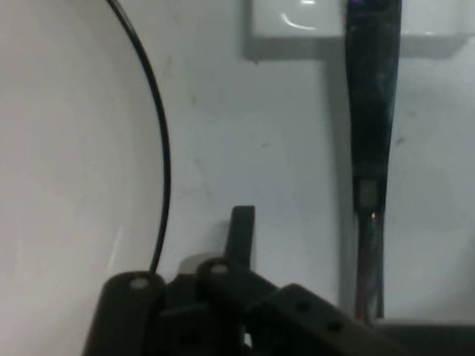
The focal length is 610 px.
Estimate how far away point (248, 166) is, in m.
0.198
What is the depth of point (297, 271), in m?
0.202
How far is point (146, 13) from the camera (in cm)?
19.3
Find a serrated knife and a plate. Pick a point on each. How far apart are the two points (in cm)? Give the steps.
Serrated knife: at (372, 14), depth: about 17.8 cm
Plate: at (66, 165), depth: about 19.6 cm
Difference across the image: about 10.6 cm
Depth difference = 19.6 - 17.8 = 1.8 cm
Distance = sqrt(difference across the image^2 + depth difference^2) = sqrt(10.6^2 + 1.8^2) = 10.8 cm
